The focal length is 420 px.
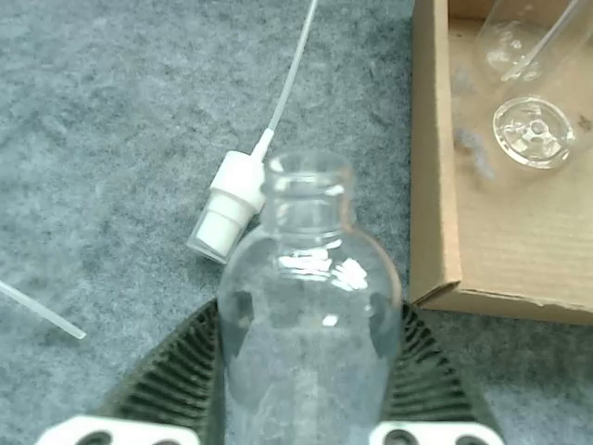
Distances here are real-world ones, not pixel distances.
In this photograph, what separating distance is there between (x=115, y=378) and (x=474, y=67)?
0.206 metres

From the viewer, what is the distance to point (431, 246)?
0.460 ft

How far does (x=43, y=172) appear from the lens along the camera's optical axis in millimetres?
179

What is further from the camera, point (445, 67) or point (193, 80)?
point (193, 80)

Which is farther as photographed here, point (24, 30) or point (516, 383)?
point (24, 30)

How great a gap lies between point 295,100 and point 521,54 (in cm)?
11.3

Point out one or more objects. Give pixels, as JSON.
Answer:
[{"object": "clear bottle", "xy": [310, 279]}]

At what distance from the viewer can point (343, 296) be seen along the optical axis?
96mm

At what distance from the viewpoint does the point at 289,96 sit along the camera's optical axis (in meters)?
0.196

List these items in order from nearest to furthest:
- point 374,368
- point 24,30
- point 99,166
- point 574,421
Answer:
point 374,368 → point 574,421 → point 99,166 → point 24,30

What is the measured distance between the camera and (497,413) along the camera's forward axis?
0.500 feet

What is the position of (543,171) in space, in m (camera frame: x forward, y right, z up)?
(0.186, 0.105, 0.023)

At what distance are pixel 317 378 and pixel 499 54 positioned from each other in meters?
0.184

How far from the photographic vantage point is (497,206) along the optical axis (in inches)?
7.05

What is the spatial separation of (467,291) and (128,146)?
0.150 metres

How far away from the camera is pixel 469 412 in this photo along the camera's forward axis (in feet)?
0.260

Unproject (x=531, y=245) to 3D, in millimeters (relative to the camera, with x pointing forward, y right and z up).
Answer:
(174, 93, -9)

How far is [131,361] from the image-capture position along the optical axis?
155 millimetres
